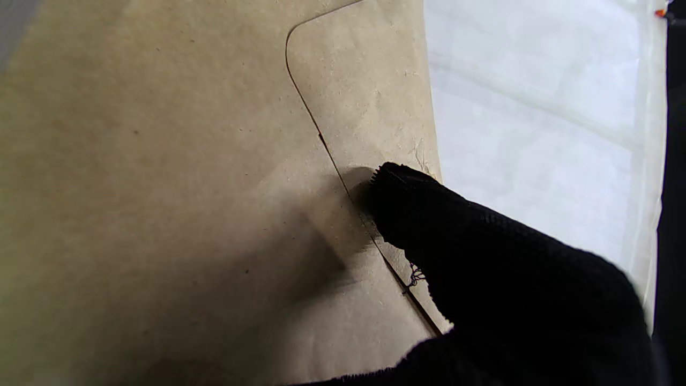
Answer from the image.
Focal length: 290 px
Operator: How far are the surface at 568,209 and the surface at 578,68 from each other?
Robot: 335mm.
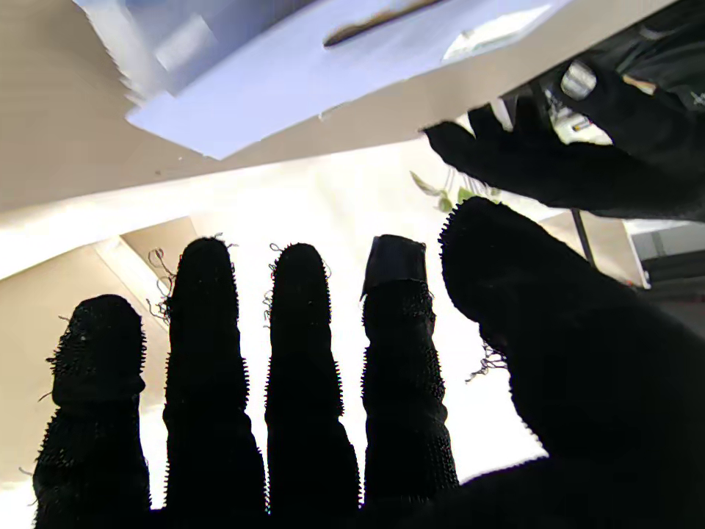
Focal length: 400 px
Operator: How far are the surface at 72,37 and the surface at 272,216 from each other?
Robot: 430mm.
